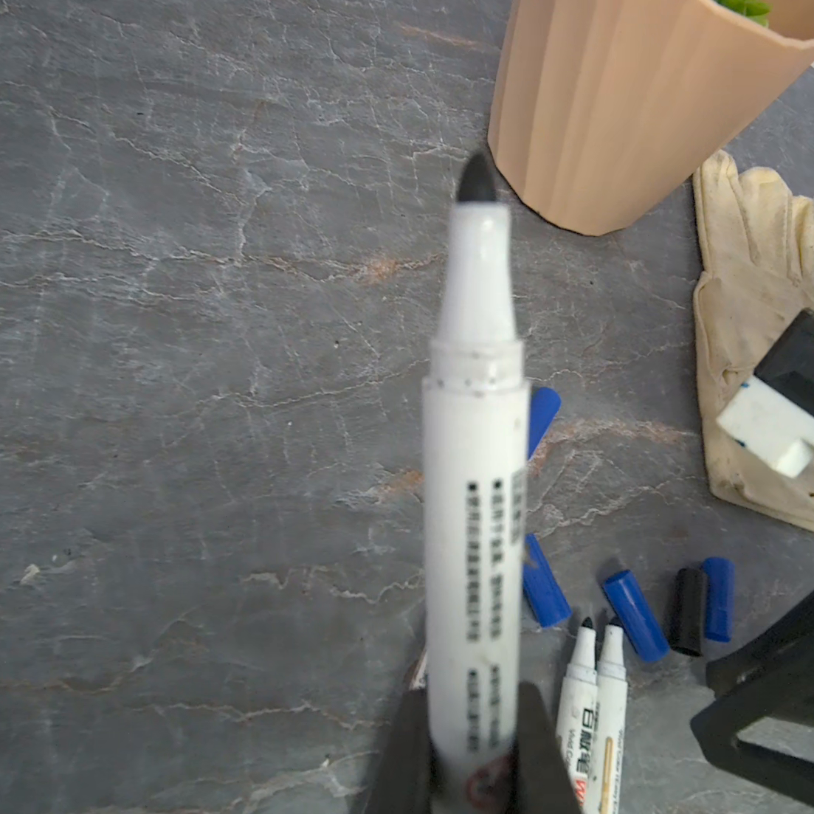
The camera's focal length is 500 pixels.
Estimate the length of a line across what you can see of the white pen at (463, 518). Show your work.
True span ≈ 1.3 cm
Edge pixels: (425, 518), (522, 518)
Span in pixels = 522 - 425 = 97 px
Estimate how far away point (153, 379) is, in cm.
19.0
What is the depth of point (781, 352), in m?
0.160
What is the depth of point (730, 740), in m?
0.173
